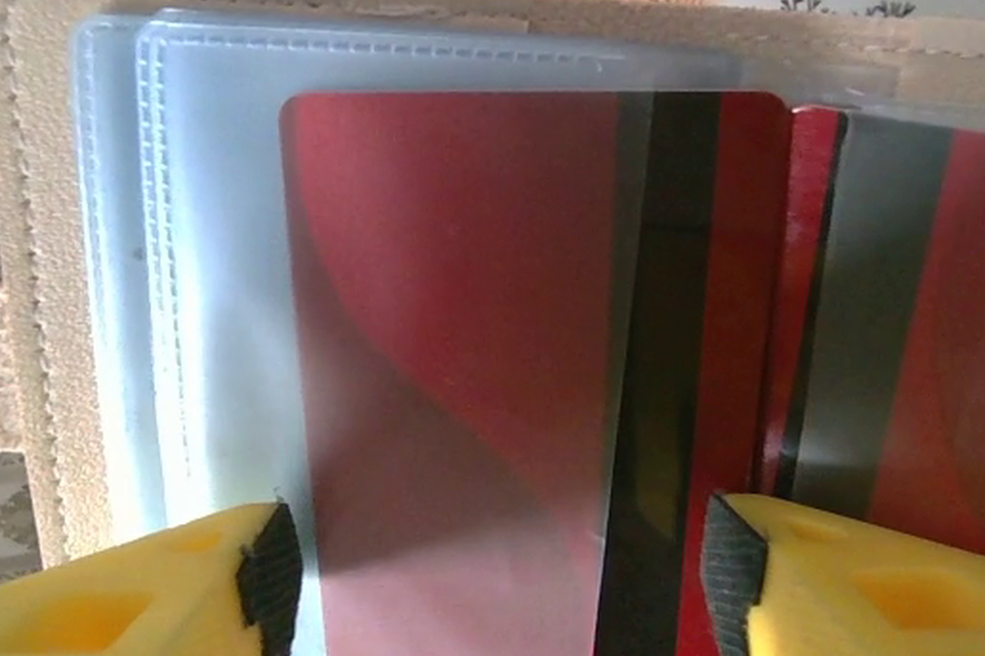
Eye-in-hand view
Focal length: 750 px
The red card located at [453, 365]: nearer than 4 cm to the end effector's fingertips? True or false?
True.
